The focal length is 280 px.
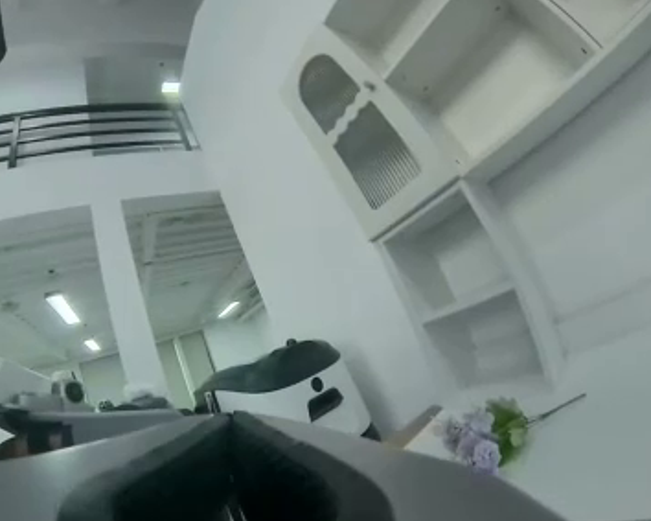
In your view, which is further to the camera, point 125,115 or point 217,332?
point 217,332

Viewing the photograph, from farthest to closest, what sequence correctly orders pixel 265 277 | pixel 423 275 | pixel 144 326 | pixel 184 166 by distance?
pixel 184 166 > pixel 265 277 > pixel 144 326 > pixel 423 275

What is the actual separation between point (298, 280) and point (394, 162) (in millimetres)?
966

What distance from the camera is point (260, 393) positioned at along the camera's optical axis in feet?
2.81

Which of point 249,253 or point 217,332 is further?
point 217,332

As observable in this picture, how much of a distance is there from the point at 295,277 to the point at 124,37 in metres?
3.59

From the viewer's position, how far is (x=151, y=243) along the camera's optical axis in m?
2.36

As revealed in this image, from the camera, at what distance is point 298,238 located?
1521mm

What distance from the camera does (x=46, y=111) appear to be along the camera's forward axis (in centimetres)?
159.5

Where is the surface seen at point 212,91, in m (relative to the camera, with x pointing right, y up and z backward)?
(-0.818, 1.389, -1.935)

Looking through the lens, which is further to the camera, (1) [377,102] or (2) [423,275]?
(2) [423,275]

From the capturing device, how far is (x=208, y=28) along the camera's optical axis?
176.5 cm

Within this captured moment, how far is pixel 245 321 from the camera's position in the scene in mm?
5156

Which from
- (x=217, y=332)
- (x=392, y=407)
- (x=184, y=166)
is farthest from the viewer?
(x=217, y=332)

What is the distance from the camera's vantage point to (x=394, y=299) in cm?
113.4

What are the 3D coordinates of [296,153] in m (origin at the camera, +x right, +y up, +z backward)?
(-0.129, 0.555, -1.420)

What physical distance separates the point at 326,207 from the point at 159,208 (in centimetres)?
136.3

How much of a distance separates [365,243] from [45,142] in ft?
8.85

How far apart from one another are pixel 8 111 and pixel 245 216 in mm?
2643

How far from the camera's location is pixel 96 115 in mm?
1985

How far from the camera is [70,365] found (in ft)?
12.09

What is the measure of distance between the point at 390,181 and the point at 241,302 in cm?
473.3

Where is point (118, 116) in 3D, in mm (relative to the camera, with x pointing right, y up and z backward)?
(-1956, 1528, -2120)
